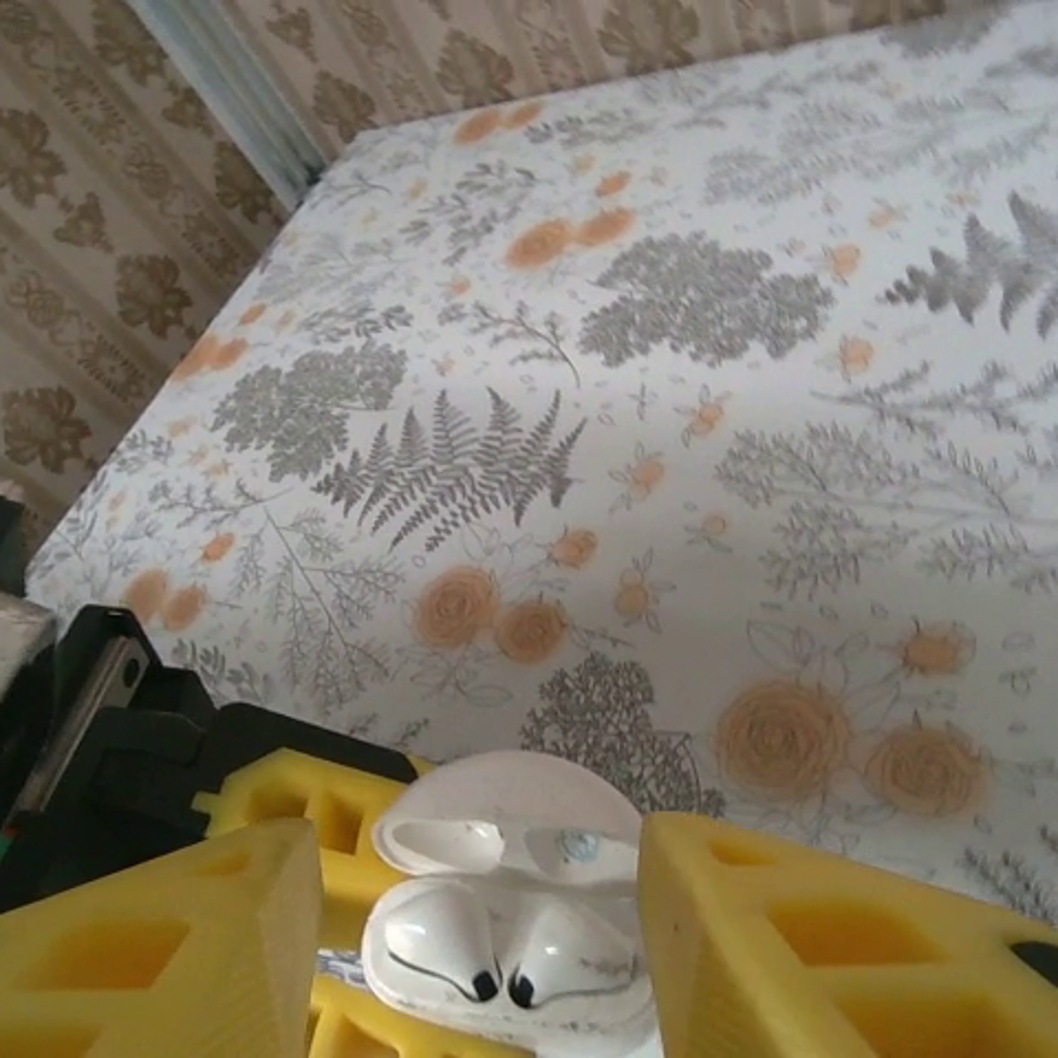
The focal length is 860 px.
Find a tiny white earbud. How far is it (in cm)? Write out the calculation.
Position in the image: (567, 953)
Edge pixels: (508, 961), (625, 936)
Apparent size = sqrt((625 - 508)^2 + (961 - 936)^2) = 120 px
Actual size: about 1.8 cm
Distance from the camera = focal length * actual size / apparent size = 860 * 1.8 / 120 = 12.9 cm
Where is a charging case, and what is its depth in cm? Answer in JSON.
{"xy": [523, 836], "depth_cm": 13.6}
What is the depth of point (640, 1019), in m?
0.127
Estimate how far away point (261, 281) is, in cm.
65.6
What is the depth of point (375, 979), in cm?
13.4
